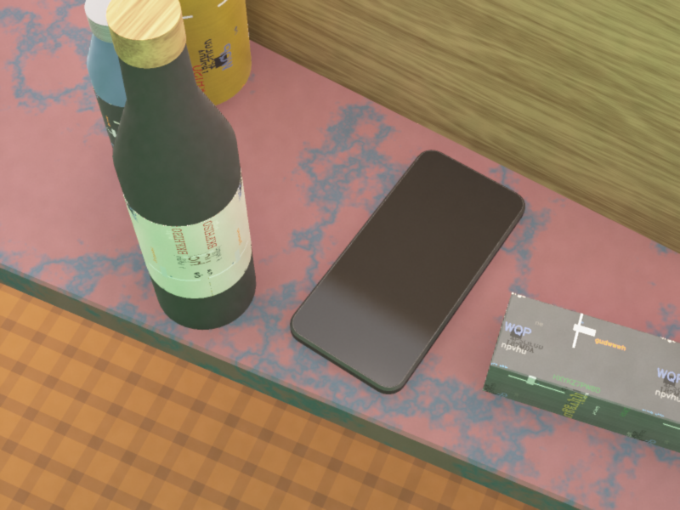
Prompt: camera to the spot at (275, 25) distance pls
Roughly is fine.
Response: ~674 mm

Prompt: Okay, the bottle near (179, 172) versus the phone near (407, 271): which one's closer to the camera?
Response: the bottle

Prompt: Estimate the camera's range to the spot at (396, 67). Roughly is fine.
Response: ~636 mm

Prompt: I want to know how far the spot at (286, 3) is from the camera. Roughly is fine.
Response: ~649 mm

